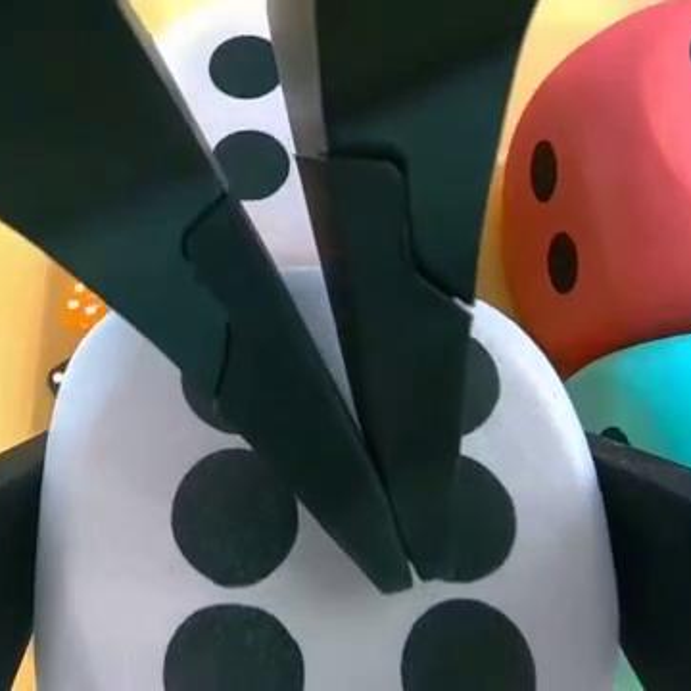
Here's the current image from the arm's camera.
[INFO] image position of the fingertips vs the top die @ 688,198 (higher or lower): lower
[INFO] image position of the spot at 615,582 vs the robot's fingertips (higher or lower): lower
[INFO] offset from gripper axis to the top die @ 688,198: 8 cm to the right, 4 cm up
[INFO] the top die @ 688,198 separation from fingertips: 10 cm
